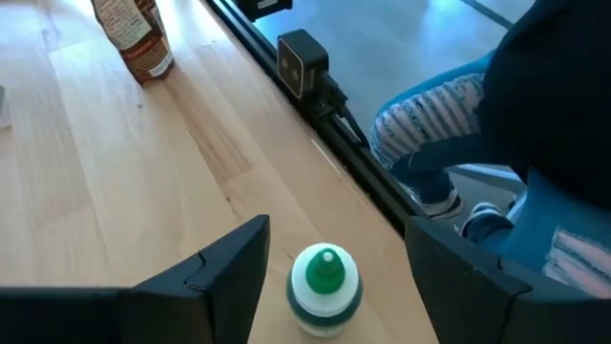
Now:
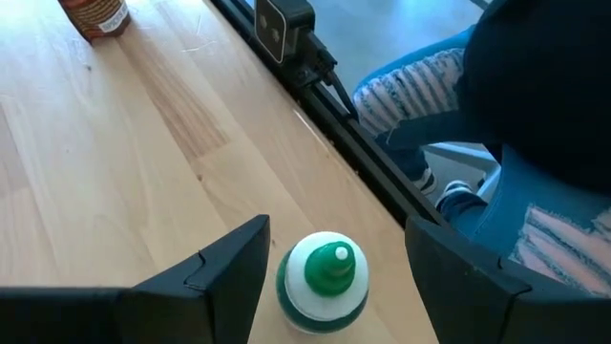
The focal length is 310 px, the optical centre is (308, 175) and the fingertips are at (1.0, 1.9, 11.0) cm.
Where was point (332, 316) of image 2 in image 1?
[331, 312]
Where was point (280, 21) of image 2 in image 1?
[298, 63]
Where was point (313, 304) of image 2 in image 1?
[314, 301]
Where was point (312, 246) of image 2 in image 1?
[311, 253]
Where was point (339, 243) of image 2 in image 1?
[327, 249]
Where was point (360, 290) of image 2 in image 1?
[352, 287]
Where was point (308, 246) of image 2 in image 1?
[308, 253]
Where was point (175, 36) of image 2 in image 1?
[209, 77]
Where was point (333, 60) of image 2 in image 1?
[344, 96]
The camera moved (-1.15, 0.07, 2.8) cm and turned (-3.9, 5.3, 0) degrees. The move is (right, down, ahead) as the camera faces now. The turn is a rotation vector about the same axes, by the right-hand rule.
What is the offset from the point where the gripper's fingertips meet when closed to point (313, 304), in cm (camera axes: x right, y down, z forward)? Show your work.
Same point in image 1: (314, 301)
Lens distortion: small
Without the rotation = (314, 301) rotated by (3.9, -5.3, 0) degrees = (285, 277)
Shift in x = 285 - 313 = -28 px
Pixels from centre = 285 - 308 = -23 px
Depth = (focal length * move right - pixels from centre * move ahead) / shift = (310 * (-1.15) - (-23) * 2.8) / (-28) = (-356.5 - (-64.4)) / (-28) = -292.1 / (-28) = 10.4 cm
Right of the camera = (x - centre x) * depth / focal length = (313 - 308) * 10.4 / 310 = 0.2 cm
Down from the camera = (y - centre y) * depth / focal length = (304 - 175) * 10.4 / 310 = 4.3 cm
Offset = (right, down, depth) - fingertips = (0.2, 4.3, 10.4) - (1.0, 1.9, 11.0) = (-0.8, 2.4, -0.6) cm
Between the fingers? no
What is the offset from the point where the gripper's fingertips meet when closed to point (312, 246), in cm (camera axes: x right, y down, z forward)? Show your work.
Same point in image 1: (311, 253)
Lens distortion: small
Without the rotation = (311, 253) rotated by (3.9, -5.3, 0) degrees = (282, 231)
Shift in x = 282 - 312 = -30 px
Pixels from centre = 282 - 308 = -26 px
Depth = (focal length * move right - pixels from centre * move ahead) / shift = (310 * (-1.15) - (-26) * 2.8) / (-30) = (-356.5 - (-72.8)) / (-30) = -283.7 / (-30) = 9.5 cm
Right of the camera = (x - centre x) * depth / focal length = (312 - 308) * 9.5 / 310 = 0.1 cm
Down from the camera = (y - centre y) * depth / focal length = (246 - 175) * 9.5 / 310 = 2.2 cm
Offset = (right, down, depth) - fingertips = (0.1, 2.2, 9.5) - (1.0, 1.9, 11.0) = (-0.9, 0.3, -1.5) cm
Between the fingers? yes
